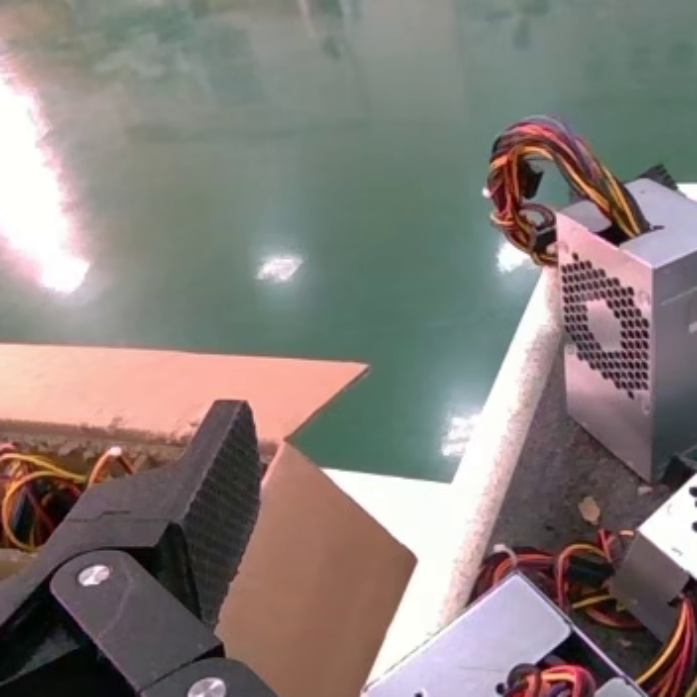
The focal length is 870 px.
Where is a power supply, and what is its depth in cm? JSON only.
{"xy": [650, 290], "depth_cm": 45.3}
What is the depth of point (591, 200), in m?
0.494
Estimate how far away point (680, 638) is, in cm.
38.9
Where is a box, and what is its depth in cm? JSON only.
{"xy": [68, 400], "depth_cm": 58.6}
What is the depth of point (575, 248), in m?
0.500
